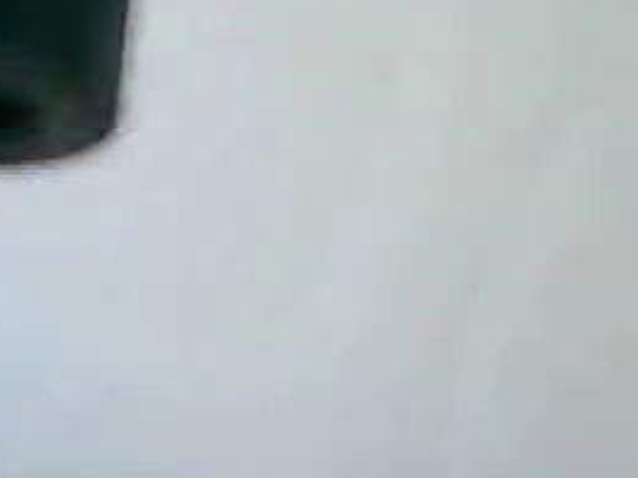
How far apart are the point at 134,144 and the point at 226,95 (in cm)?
2.5

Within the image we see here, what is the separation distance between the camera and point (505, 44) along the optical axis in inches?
9.85

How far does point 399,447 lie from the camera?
0.859 ft

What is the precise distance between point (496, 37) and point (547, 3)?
0.046 feet

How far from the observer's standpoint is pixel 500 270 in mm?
255

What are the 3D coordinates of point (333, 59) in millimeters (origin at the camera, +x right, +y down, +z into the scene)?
(3, -42, 255)

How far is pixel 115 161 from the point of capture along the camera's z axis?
264 mm

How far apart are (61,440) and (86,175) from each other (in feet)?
0.207

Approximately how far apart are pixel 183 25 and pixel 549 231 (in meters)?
0.098

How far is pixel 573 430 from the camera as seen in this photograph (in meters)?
0.256

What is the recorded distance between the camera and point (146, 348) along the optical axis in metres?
0.267

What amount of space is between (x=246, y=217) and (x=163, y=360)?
39 millimetres

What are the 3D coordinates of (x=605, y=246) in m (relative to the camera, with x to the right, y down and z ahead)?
(0.067, 0.002, 0.252)

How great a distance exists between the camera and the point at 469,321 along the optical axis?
25.7 centimetres

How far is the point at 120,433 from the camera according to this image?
10.62 inches

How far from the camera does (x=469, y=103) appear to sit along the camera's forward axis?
252 millimetres

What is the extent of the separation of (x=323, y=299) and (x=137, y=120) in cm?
6.1

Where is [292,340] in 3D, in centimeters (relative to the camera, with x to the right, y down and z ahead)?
(-0.6, 2.4, 26.3)
